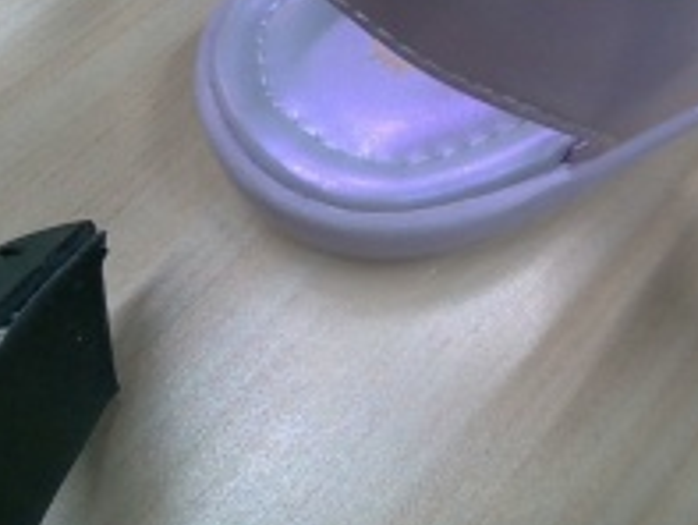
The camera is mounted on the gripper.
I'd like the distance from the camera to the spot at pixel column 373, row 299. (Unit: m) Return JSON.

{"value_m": 0.106}

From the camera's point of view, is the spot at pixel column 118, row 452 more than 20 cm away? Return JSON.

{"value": false}

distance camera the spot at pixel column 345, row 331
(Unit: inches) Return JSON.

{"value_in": 4.1}

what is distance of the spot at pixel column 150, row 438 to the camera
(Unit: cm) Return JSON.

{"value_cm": 9.9}

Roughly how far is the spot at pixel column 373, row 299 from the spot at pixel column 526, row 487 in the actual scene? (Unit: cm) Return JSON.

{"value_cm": 3.1}

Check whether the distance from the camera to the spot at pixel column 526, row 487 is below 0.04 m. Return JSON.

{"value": false}

